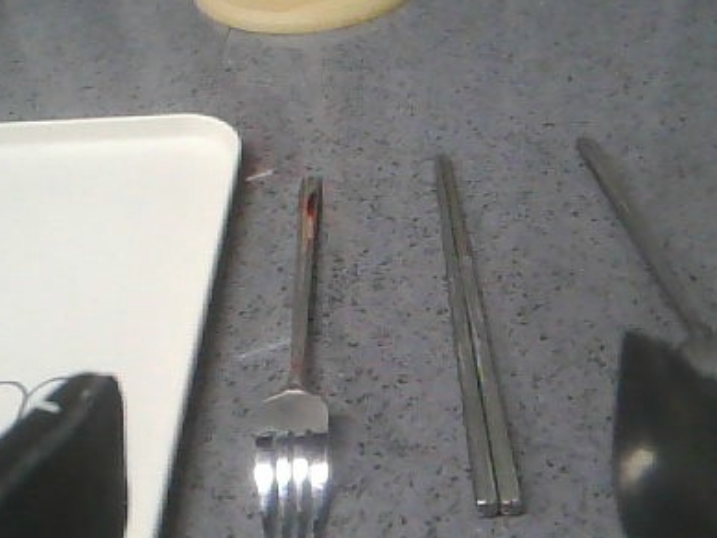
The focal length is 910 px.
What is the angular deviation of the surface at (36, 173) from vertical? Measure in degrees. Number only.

89

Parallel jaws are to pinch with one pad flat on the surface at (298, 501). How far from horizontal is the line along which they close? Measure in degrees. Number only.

83

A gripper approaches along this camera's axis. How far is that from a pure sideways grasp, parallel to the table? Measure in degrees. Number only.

42

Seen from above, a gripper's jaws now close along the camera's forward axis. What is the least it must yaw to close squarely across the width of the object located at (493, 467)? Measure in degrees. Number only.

89

